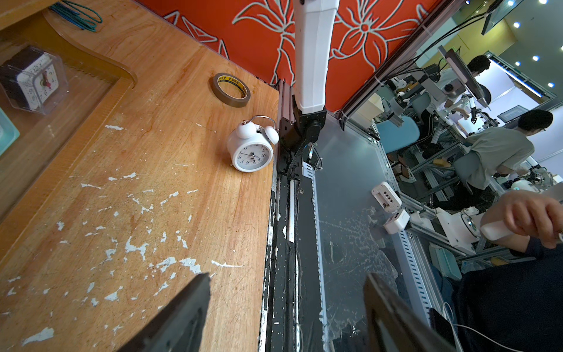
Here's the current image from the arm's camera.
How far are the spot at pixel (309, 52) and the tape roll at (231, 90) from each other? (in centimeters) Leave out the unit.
27.6

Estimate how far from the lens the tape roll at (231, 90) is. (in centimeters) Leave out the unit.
52.9

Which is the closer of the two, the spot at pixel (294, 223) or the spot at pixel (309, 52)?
spot at pixel (309, 52)

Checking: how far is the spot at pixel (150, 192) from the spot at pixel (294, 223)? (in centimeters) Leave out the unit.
26.5

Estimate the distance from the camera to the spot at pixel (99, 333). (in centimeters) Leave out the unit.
20.4

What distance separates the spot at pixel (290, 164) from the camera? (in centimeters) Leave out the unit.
49.1

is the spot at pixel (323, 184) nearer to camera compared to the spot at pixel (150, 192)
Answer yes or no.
No.

